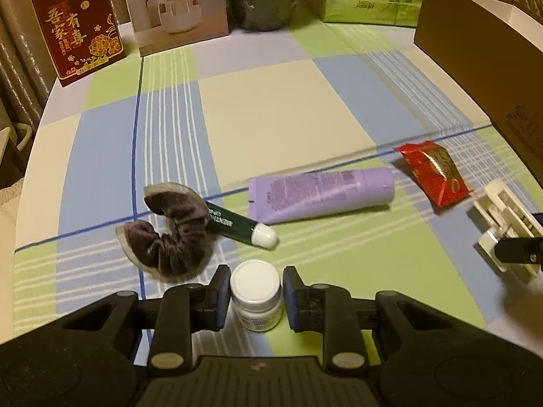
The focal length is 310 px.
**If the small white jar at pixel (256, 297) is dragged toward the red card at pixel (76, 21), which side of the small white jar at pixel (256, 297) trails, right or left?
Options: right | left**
right

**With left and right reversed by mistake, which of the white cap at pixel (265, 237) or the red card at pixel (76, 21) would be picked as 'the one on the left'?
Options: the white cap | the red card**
the white cap

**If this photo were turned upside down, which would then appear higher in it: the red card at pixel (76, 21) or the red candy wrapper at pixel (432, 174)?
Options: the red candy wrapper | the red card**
the red candy wrapper

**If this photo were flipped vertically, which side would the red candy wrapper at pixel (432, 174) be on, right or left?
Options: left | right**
right

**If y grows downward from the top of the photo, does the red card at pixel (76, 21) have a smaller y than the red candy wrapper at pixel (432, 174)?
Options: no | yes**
yes

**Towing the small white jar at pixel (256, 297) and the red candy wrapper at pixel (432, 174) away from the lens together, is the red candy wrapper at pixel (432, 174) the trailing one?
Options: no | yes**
no

